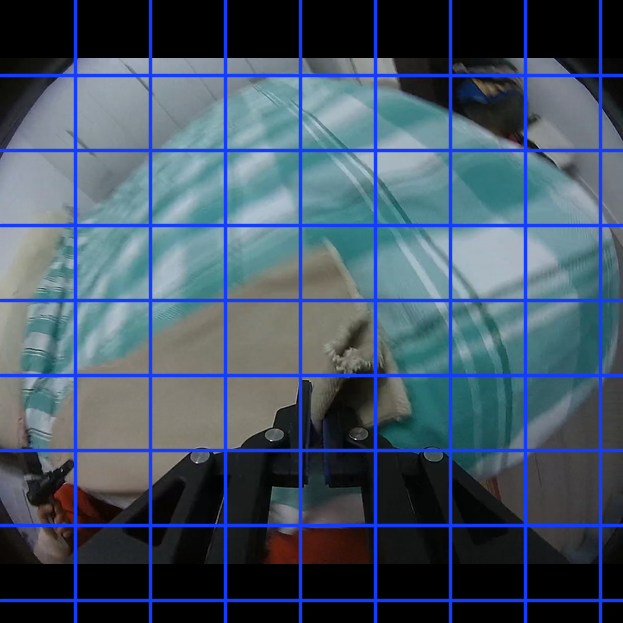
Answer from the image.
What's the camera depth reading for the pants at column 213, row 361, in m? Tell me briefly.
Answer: 0.180 m.
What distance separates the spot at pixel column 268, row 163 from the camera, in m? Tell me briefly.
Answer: Roughly 0.298 m.
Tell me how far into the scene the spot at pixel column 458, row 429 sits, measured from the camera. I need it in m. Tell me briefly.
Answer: Estimated at 0.108 m.
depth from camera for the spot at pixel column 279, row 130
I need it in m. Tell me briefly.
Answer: About 0.334 m from the camera.
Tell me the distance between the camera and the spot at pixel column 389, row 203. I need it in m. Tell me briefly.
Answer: Estimated at 0.190 m.
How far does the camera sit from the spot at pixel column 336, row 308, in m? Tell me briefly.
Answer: Maybe 0.157 m.
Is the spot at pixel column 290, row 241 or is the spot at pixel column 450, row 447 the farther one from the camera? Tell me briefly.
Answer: The spot at pixel column 290, row 241, by depth.
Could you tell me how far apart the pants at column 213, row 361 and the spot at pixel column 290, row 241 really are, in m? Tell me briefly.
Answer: Approximately 0.128 m.
